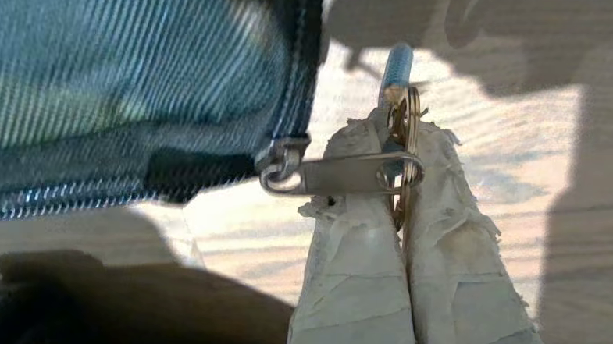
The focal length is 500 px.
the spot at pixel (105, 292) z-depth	418 mm
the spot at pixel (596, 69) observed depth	268 mm
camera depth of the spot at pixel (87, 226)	371 mm
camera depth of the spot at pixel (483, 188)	328 mm
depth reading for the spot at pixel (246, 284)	405 mm
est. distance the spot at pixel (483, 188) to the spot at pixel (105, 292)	304 mm
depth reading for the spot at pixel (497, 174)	319 mm
